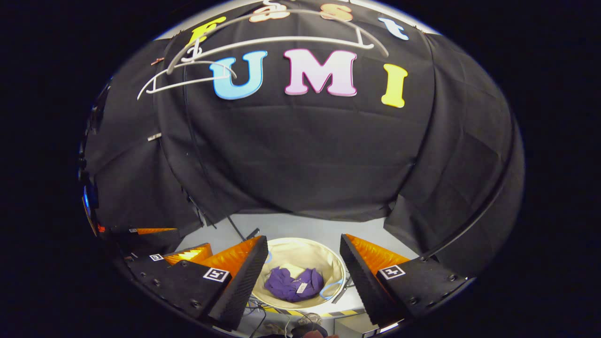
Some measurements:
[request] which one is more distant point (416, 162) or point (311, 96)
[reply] point (416, 162)
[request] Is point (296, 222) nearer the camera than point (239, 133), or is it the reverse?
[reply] point (239, 133)
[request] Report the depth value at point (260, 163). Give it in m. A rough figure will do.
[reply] 0.83
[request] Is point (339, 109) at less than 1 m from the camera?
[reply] yes
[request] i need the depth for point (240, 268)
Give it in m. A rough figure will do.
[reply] 0.08
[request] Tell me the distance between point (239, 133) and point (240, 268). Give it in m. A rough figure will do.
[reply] 0.77
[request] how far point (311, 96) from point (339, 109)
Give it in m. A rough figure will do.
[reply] 0.15
